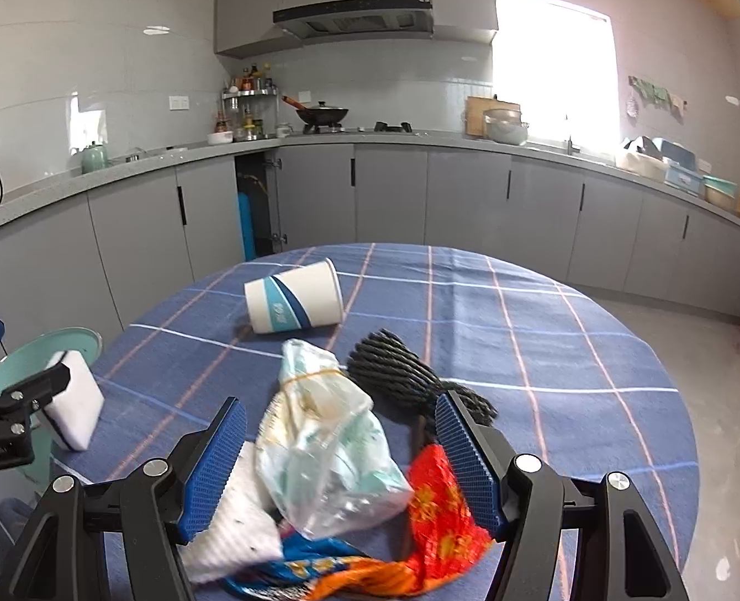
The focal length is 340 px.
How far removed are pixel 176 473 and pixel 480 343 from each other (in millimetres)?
297

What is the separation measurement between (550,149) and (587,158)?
0.28m

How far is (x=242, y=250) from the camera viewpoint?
153.8 cm

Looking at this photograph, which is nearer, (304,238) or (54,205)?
(54,205)

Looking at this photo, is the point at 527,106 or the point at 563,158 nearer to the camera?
the point at 563,158

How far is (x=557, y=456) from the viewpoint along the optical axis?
19.1cm

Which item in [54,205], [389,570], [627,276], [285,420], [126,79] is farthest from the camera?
[627,276]

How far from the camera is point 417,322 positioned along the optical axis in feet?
1.16

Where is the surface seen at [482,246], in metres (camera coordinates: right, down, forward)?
(0.616, -0.294, 1.767)

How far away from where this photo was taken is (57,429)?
0.468ft

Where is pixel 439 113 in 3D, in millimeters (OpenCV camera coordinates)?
(478, -1225, 1966)

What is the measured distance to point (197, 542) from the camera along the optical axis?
9.8 centimetres

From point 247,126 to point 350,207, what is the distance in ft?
3.41

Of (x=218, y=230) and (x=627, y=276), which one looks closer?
(x=218, y=230)

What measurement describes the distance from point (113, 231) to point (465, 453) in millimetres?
1068

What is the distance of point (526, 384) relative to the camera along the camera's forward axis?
0.26 meters

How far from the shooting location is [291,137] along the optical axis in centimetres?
168.0

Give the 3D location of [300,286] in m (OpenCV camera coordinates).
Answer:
(-0.064, -0.013, 0.310)

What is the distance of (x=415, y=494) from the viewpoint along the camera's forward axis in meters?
0.14

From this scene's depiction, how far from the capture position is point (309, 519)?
11.9cm

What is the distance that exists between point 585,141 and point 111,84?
110.50 inches

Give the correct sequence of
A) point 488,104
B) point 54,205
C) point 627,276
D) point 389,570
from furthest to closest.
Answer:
point 488,104 → point 627,276 → point 54,205 → point 389,570

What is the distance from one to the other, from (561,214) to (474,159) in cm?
55.7
